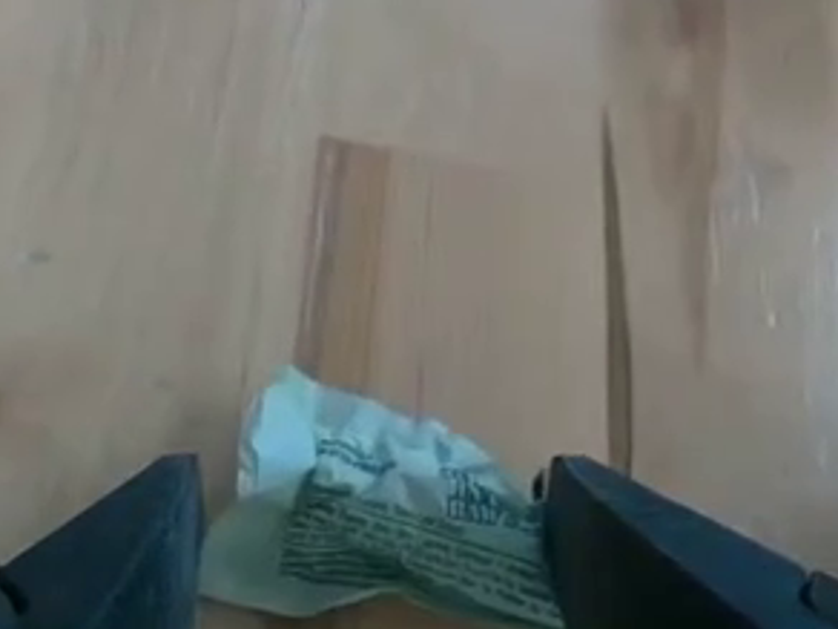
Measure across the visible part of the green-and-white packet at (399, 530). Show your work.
Actual span ≈ 3.7 cm
Edges: (238, 478), (547, 579)
Span in pixels = sqrt((547 - 238)^2 + (579 - 478)^2) = 325 px
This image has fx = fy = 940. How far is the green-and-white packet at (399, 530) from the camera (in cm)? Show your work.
Depth = focal length * actual span / span in pixels = 940 * 3.7 / 325 = 10.7 cm
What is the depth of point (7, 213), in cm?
11.9
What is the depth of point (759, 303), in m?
0.14
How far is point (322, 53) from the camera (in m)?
0.14
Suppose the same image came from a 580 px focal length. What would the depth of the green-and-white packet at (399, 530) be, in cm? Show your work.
Depth = focal length * actual span / span in pixels = 580 * 3.7 / 325 = 6.6 cm
